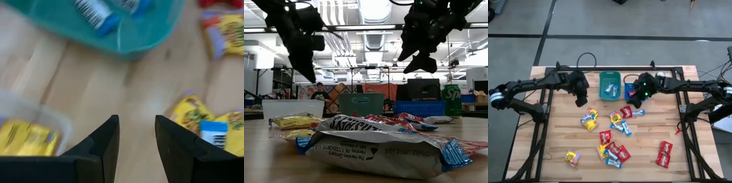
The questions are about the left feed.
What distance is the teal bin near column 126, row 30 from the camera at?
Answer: 23.8 cm
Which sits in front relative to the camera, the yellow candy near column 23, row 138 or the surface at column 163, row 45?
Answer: the yellow candy near column 23, row 138
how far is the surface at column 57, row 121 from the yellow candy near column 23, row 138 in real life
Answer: 4.3 cm
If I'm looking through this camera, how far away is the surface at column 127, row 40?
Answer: 23.6 cm
